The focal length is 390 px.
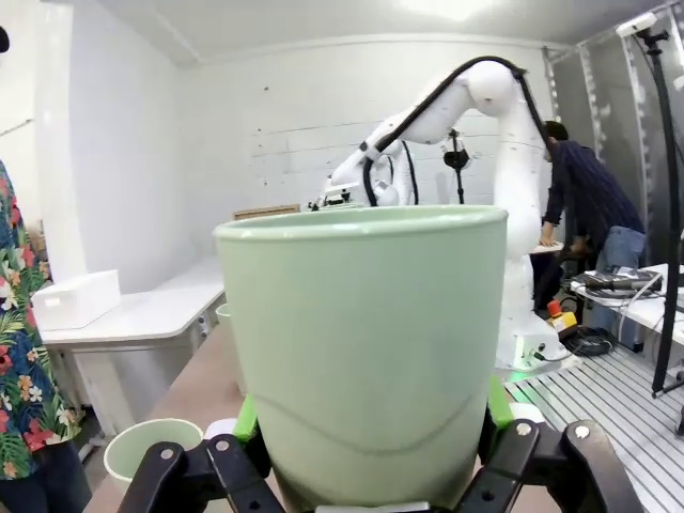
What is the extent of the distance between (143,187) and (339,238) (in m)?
2.90

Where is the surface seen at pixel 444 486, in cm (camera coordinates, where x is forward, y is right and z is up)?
(9.2, 2.8, -6.1)

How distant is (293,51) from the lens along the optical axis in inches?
135.45

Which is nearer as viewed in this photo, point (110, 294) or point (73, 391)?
point (110, 294)

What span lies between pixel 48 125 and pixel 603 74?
435.0 centimetres

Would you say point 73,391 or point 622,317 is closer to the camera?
point 622,317

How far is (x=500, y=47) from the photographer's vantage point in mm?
3506

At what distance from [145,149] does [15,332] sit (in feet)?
8.18

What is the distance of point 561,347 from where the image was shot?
89.4 centimetres

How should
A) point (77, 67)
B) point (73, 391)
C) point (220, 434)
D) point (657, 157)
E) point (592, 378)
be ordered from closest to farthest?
1. point (220, 434)
2. point (592, 378)
3. point (77, 67)
4. point (73, 391)
5. point (657, 157)

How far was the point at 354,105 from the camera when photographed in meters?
3.58

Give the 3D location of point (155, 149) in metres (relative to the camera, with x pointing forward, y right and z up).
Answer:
(2.792, -1.515, 0.926)

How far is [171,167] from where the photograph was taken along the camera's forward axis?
317.2 centimetres

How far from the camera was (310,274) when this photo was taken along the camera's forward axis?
7.4 centimetres

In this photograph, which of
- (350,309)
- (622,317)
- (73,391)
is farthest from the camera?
(73,391)

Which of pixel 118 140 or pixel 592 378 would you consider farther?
pixel 118 140

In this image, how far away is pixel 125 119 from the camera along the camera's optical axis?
88.08 inches

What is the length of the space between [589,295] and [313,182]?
299.7 cm

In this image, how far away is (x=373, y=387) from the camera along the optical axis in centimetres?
7.9

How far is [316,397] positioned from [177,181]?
366.1cm

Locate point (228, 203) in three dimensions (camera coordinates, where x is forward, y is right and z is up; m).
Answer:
(3.644, -1.120, 0.586)

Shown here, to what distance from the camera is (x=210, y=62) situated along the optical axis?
3.38 m

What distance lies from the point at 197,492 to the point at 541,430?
0.10 meters
